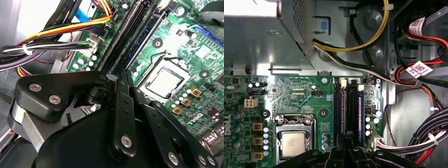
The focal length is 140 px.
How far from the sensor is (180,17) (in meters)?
0.149

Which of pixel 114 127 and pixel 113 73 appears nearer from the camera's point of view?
pixel 114 127

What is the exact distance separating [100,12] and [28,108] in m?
0.125

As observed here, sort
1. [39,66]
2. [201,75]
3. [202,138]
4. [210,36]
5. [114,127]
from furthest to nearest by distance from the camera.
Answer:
[202,138] → [39,66] → [201,75] → [210,36] → [114,127]

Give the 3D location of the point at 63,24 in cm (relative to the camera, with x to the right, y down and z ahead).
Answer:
(-4.0, -4.8, 11.4)

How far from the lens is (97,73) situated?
0.120 m

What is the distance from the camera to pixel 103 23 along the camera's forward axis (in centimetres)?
13.6

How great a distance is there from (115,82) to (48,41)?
0.069 meters

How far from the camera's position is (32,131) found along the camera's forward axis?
0.226ft

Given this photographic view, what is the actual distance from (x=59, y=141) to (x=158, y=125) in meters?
0.060

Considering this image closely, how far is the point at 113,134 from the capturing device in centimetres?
6.5

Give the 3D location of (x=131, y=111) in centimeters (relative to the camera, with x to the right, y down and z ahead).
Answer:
(1.2, 1.8, 8.7)

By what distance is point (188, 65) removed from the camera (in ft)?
0.570

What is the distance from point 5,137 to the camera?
0.164m

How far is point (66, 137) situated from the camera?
0.060 m

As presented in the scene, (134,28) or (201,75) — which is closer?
(134,28)

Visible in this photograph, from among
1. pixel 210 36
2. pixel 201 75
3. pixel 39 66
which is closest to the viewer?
pixel 210 36

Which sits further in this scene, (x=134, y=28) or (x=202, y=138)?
(x=202, y=138)

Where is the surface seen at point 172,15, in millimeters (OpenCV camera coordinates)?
(67, -73, 149)

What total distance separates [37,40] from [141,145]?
0.383ft

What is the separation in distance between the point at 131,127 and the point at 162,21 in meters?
0.129

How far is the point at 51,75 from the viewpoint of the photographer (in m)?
0.089

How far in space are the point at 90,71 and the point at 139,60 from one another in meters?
0.082
